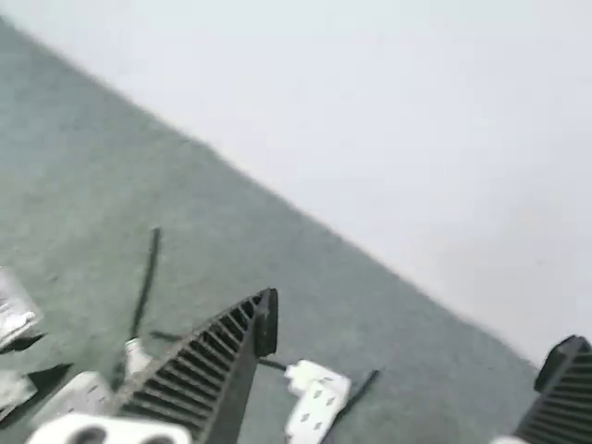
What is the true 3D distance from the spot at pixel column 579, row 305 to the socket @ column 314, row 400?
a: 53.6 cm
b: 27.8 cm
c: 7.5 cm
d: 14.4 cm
b
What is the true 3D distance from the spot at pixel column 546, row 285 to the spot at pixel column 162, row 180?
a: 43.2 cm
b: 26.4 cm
a
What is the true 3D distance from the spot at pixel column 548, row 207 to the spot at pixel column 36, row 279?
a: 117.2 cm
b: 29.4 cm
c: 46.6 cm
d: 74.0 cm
c
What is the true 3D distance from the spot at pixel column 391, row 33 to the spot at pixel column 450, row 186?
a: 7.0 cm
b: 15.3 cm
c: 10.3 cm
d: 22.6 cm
b
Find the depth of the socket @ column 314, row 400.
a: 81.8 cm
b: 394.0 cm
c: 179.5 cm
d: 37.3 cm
d
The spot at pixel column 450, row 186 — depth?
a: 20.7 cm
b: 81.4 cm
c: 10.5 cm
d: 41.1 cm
d
